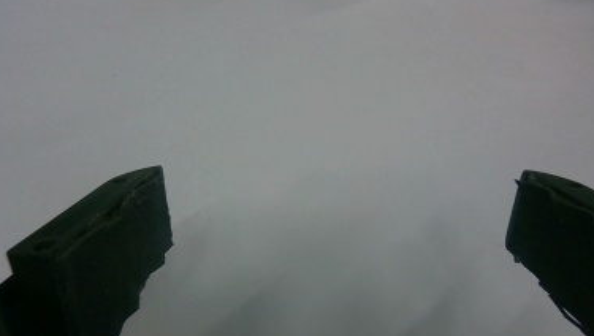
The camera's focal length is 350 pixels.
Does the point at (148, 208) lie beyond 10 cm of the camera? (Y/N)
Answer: N.
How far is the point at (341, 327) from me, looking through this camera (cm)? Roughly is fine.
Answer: 12 cm.
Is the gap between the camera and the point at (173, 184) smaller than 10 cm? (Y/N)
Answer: N.
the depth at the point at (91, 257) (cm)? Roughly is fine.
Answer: 6 cm.
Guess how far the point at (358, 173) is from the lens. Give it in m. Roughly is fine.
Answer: 0.16 m.
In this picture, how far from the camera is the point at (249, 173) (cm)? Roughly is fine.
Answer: 16 cm.
